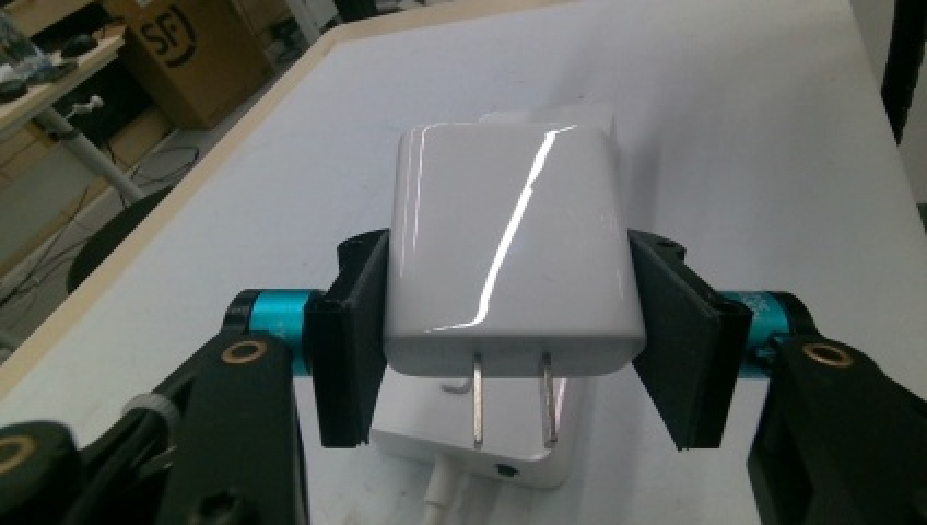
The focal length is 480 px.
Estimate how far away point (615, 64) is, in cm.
36.5
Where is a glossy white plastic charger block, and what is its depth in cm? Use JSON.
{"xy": [512, 285], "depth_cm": 8.7}
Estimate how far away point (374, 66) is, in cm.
50.2
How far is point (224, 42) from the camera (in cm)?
227.5
